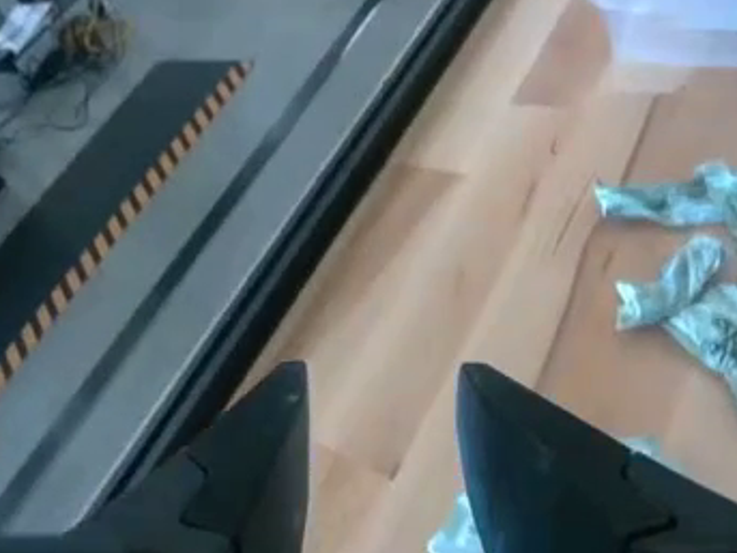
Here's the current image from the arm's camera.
delta depth the point at column 63, row 304 vs the point at column 551, row 483? (Unit: cm)
Answer:
180.3 centimeters.
Need to know the nearer one: the point at column 74, row 362 or the point at column 52, row 106.
Answer:
The point at column 74, row 362.
How far is the point at column 357, row 224 from where the picture was taken? (Unit: cm)
Answer:
37.8 centimeters.
